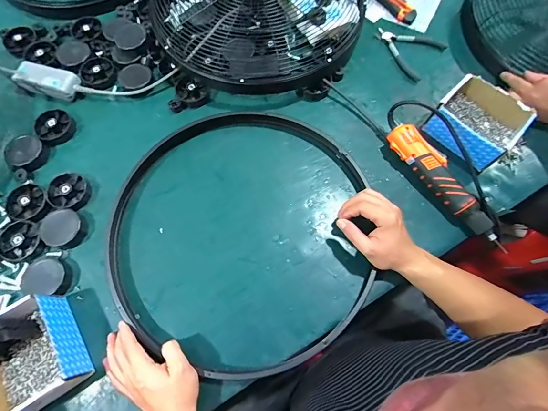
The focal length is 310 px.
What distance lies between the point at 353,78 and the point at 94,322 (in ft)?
2.11

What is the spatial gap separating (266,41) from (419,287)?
555 millimetres

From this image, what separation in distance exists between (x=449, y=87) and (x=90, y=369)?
0.80m

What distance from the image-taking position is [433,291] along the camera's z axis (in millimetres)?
463

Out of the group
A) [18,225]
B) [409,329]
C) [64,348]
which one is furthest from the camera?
[409,329]

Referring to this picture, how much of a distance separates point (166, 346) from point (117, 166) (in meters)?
0.34

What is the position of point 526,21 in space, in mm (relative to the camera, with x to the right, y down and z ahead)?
(487, -355, 595)

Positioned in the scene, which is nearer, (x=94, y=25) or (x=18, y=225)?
(x=18, y=225)

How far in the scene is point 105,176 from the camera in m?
0.57

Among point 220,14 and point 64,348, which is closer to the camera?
point 64,348

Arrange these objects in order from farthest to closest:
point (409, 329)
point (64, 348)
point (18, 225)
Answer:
1. point (409, 329)
2. point (18, 225)
3. point (64, 348)

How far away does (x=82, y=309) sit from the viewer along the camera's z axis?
0.49 metres

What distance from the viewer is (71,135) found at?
0.59 metres

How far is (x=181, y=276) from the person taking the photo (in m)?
0.52

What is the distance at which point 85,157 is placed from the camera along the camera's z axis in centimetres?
58.3

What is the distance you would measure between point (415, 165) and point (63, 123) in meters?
0.65

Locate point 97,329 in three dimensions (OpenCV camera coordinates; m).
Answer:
(-0.278, 0.194, 0.485)

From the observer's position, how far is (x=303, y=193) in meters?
0.56

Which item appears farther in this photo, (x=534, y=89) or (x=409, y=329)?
(x=409, y=329)

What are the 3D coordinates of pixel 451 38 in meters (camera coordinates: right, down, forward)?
(0.382, -0.360, 0.665)

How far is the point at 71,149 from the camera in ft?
1.91

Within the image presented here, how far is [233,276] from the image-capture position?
51.6 cm

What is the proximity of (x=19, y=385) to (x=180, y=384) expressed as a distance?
234mm
